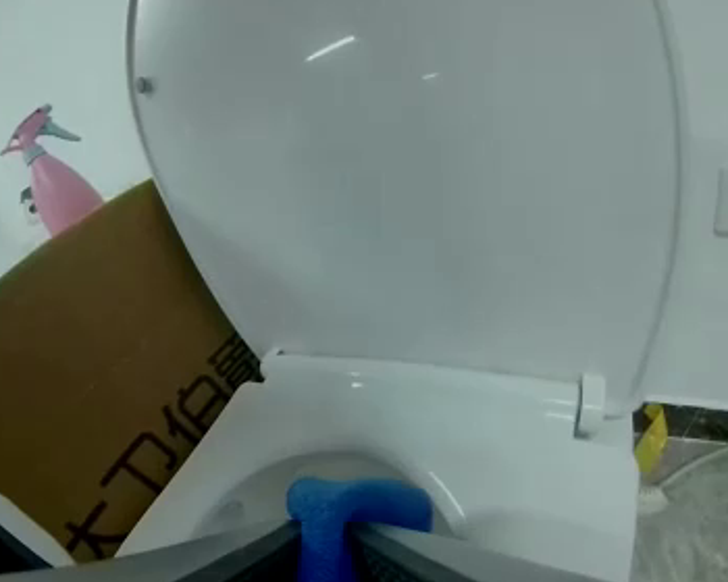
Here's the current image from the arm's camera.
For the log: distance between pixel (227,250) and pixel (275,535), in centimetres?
25.3
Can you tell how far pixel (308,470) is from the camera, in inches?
9.4
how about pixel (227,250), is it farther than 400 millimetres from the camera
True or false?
False
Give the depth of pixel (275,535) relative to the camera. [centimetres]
7.5
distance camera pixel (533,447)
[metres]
0.167
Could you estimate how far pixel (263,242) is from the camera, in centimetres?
25.6
